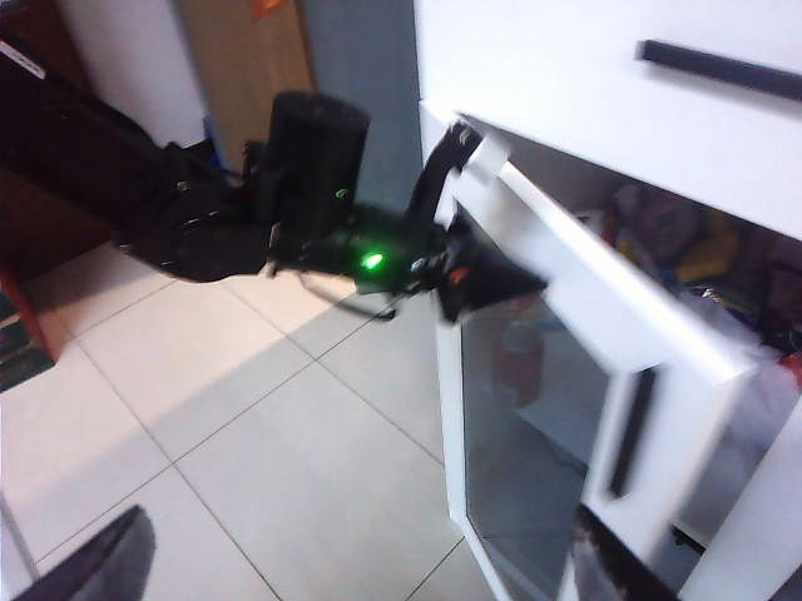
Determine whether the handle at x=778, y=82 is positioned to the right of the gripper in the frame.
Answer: Yes
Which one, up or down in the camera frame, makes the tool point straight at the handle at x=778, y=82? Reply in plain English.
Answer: Per the wrist feed, pointing the jaws at the handle at x=778, y=82 needs a move up.
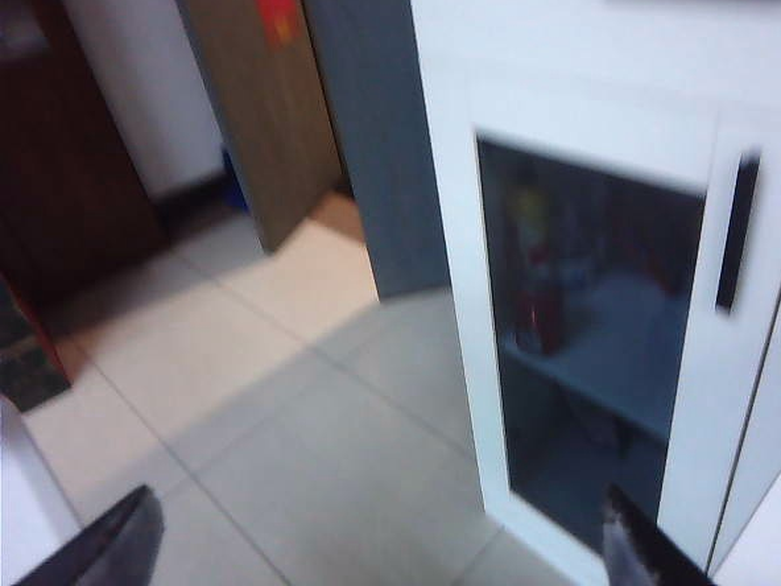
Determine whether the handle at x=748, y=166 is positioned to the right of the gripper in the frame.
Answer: Yes
